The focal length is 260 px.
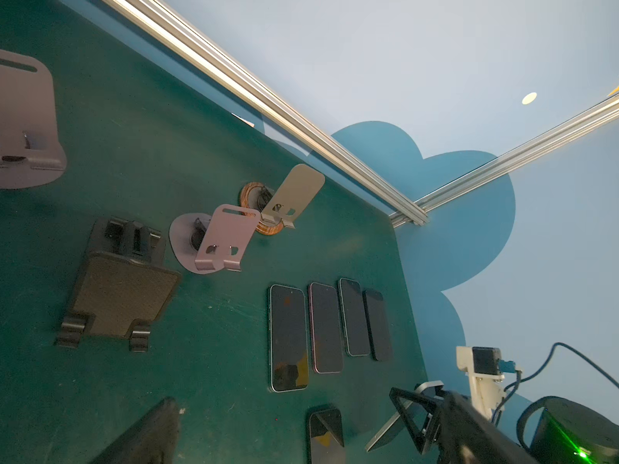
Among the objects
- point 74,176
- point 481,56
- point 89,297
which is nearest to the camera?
point 89,297

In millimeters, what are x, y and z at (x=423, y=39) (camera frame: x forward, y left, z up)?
(446, -183, 285)

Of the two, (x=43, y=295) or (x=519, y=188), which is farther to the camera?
(x=519, y=188)

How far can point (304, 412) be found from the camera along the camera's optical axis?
364mm

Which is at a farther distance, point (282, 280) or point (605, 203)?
point (605, 203)

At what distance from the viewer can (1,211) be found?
0.235 metres

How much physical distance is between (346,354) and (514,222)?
1.746 ft

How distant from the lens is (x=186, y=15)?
37.7 cm

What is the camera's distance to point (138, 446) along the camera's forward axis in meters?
0.065

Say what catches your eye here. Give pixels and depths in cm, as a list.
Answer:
- black stand [124,297]: 21.3 cm

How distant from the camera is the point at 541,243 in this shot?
1.986ft

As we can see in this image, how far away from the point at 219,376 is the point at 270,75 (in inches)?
17.22

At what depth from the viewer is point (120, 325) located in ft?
0.753

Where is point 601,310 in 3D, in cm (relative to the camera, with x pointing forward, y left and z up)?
(51.1, -58.7, -14.7)

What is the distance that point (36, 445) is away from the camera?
0.188 meters

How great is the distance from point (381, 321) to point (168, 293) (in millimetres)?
486

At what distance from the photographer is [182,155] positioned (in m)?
0.392

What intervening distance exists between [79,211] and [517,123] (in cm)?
80.7
